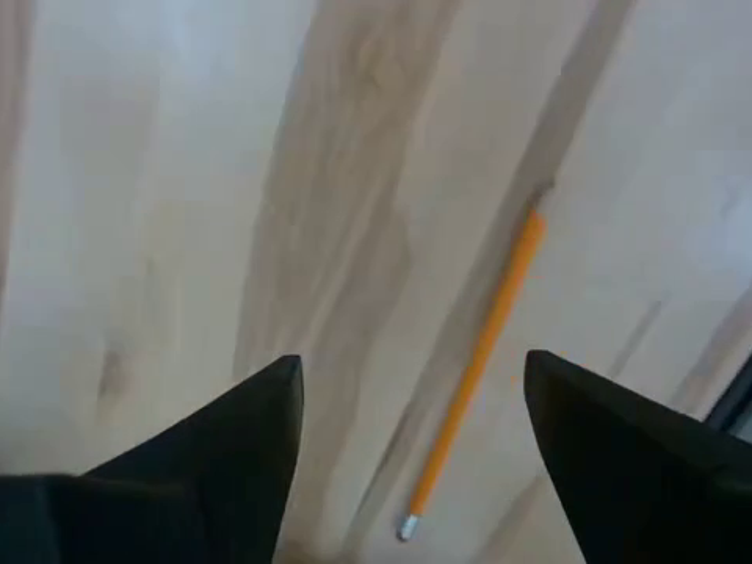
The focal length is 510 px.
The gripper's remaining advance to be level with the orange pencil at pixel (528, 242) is 0.106 m.
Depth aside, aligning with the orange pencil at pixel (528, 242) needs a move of 0.057 m right and 0.001 m up.
